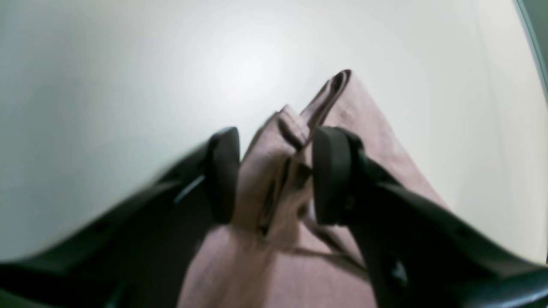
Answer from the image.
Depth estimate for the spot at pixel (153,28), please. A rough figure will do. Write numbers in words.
Eleven centimetres

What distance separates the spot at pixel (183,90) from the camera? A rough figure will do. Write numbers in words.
Twelve centimetres

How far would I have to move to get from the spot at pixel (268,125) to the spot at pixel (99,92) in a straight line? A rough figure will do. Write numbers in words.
Eight centimetres

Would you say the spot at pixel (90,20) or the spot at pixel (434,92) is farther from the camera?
The spot at pixel (434,92)

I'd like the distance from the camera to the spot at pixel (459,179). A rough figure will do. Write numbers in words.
Twenty-four centimetres

